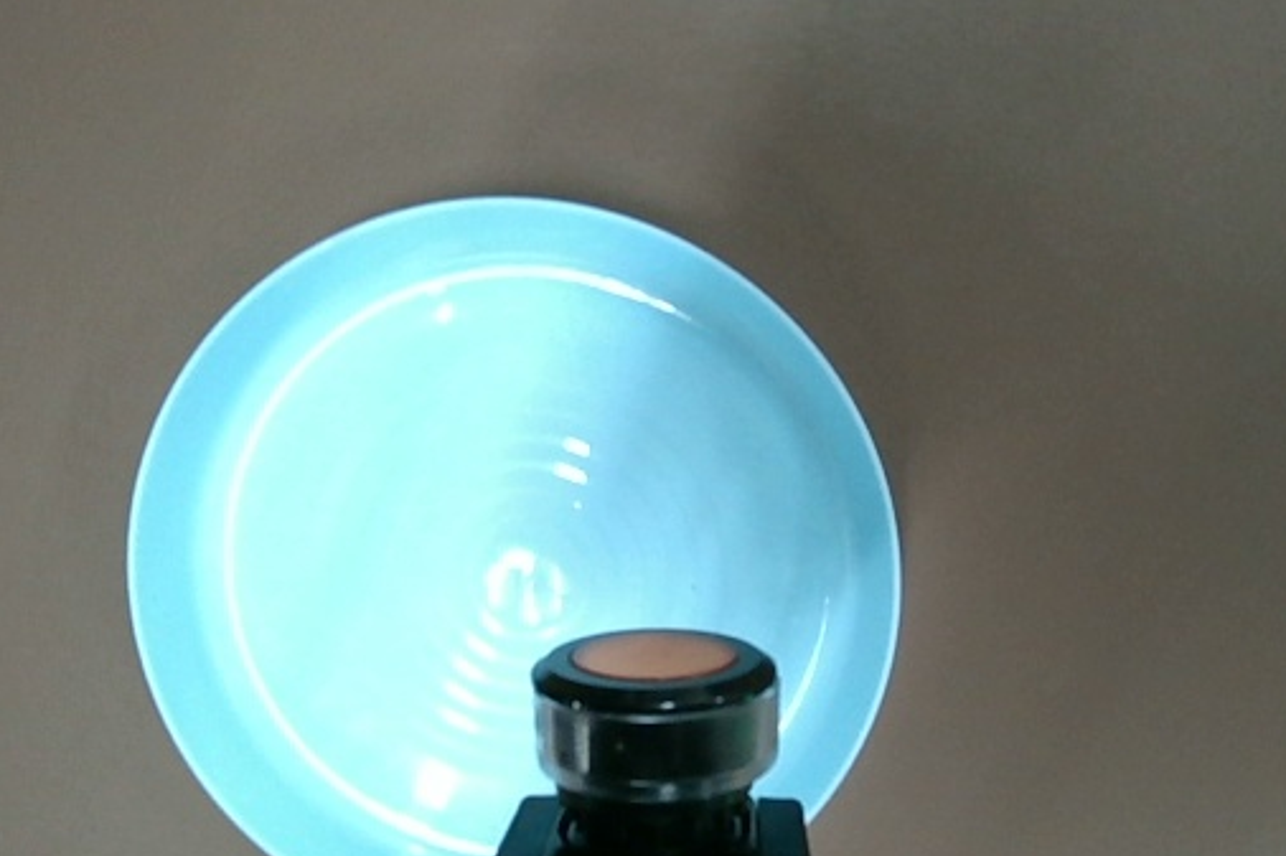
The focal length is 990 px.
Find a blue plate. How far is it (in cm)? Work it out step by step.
Location: (499, 428)
Endpoints: (136, 620), (871, 451)
Apparent span = sqrt((871 - 136)^2 + (620 - 451)^2) = 754 px
Actual span: about 18.2 cm
Depth = focal length * actual span / apparent span = 990 * 18.2 / 754 = 23.9 cm
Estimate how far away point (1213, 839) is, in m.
0.275
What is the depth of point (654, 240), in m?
0.227
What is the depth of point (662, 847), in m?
0.133
